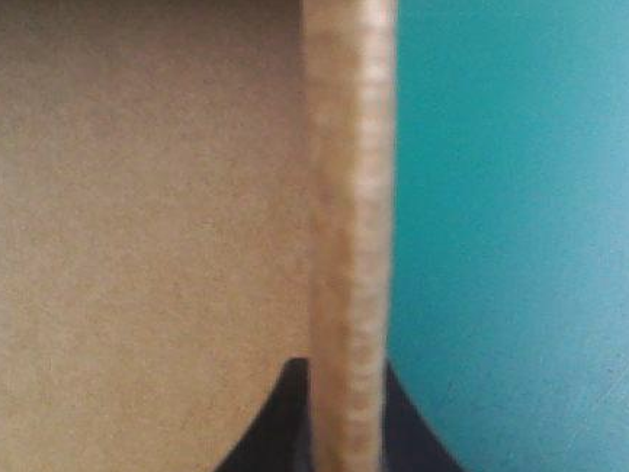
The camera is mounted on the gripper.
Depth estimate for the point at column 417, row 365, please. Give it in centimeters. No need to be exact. 44 cm
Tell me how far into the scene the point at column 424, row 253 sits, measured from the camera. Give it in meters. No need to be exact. 0.48 m
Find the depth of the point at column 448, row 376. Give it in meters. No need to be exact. 0.43 m
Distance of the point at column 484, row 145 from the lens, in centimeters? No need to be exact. 50 cm
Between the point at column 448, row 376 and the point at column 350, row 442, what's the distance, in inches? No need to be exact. 14 in
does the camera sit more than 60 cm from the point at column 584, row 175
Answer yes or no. no
